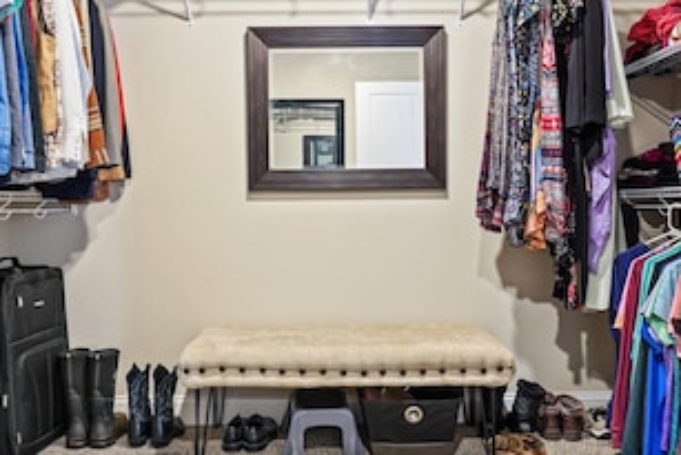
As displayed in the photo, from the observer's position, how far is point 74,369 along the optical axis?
8.49 ft

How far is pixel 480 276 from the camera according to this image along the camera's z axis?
2.93 m

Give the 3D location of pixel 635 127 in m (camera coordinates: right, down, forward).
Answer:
(1.35, -0.46, 2.96)

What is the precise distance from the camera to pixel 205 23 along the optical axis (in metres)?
2.86

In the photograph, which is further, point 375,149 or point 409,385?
point 375,149

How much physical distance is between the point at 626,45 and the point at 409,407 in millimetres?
1854

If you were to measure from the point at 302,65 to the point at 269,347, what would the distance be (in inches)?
49.4

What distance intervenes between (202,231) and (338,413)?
3.36 feet

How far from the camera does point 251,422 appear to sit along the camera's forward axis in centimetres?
268

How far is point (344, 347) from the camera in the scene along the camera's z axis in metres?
2.44

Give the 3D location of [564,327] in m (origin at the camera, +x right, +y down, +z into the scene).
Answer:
(1.02, 0.45, 2.95)

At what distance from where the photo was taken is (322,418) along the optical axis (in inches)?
96.7

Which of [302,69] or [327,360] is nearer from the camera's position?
[327,360]

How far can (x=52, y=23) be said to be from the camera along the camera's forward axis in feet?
6.65

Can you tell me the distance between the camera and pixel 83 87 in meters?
2.17

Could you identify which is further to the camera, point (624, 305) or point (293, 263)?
point (293, 263)

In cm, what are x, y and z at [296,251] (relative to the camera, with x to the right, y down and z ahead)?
(-20, 11, 291)

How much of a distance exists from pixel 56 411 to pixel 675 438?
2303mm

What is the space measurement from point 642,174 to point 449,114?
0.83m

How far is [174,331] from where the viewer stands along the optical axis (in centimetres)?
292

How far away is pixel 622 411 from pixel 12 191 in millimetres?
2392
